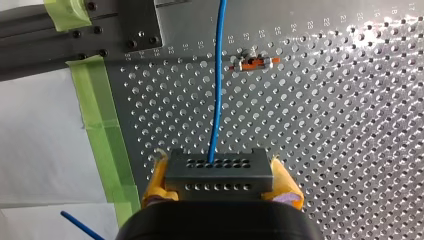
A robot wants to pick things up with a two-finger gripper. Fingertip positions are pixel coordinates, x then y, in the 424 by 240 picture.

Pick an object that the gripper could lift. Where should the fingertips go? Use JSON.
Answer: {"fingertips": [[250, 45], [254, 82]]}

